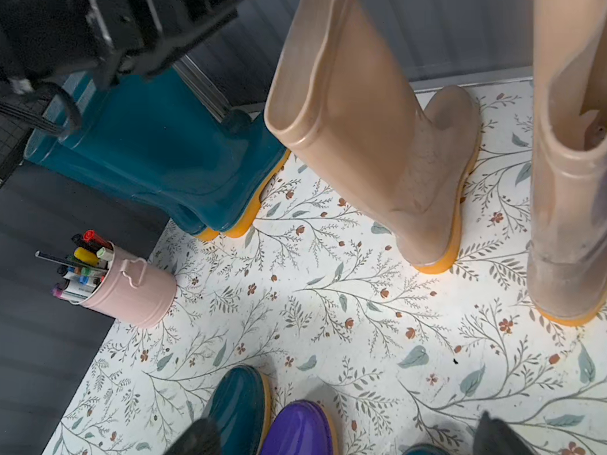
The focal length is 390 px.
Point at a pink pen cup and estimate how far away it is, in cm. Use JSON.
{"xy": [136, 292], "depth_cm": 57.6}
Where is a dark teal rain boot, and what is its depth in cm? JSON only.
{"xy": [209, 163], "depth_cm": 56.6}
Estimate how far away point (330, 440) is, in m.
0.379
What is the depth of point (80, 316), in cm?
69.0
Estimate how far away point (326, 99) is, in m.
0.245
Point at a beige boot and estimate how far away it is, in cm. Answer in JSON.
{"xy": [394, 153], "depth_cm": 31.7}
